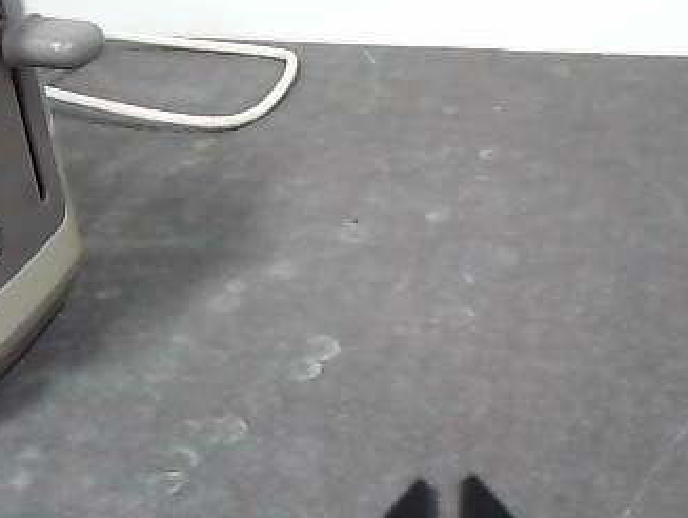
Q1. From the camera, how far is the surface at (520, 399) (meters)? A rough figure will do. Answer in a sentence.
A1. From where the picture was taken, the surface at (520, 399) is about 0.35 m away.

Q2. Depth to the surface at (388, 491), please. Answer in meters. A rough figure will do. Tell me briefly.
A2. The scene depth at the surface at (388, 491) is 0.31 m.

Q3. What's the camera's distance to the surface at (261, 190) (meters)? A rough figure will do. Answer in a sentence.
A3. From the viewpoint of this photo, the surface at (261, 190) is 0.52 m away.

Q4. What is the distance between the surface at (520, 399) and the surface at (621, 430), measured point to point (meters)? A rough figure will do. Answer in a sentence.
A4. As the crow flies, the surface at (520, 399) to the surface at (621, 430) is 0.04 m.

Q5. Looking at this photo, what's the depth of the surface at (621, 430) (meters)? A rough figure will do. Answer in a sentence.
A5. The image puts the surface at (621, 430) at a depth of 0.33 m.

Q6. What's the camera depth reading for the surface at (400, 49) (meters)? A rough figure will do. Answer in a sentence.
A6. In this image, the depth of the surface at (400, 49) is roughly 0.72 m.

